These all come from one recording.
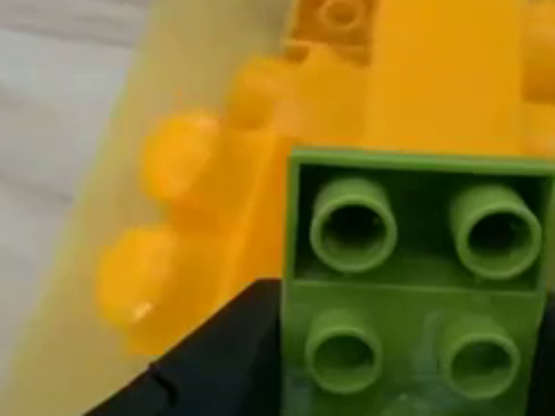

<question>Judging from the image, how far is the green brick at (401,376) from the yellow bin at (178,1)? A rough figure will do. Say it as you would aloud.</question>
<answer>fifteen centimetres</answer>
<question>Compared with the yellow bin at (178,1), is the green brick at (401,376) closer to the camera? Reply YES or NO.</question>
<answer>YES</answer>
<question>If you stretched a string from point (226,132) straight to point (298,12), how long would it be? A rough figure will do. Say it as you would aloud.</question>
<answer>seven centimetres</answer>
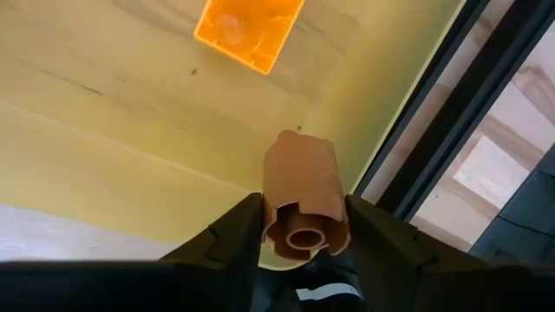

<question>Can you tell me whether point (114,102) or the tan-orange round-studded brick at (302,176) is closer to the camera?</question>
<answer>the tan-orange round-studded brick at (302,176)</answer>
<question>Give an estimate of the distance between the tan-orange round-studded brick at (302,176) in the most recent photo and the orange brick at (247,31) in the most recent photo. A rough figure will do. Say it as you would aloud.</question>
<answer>ten centimetres</answer>
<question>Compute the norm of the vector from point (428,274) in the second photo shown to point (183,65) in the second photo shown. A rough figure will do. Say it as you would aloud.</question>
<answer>fifteen centimetres</answer>
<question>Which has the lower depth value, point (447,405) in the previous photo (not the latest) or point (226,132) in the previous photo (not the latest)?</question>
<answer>point (447,405) in the previous photo (not the latest)</answer>
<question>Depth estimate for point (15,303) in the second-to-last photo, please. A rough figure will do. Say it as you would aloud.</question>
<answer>twenty-four centimetres</answer>
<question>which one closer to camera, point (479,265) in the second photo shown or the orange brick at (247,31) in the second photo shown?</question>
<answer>point (479,265) in the second photo shown</answer>
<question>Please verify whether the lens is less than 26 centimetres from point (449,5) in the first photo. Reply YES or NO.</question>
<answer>YES</answer>
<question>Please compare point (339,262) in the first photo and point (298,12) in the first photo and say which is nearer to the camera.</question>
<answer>point (339,262) in the first photo</answer>
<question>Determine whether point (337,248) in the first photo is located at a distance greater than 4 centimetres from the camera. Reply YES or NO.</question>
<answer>YES</answer>
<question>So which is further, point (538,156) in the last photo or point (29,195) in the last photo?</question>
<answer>point (538,156) in the last photo</answer>
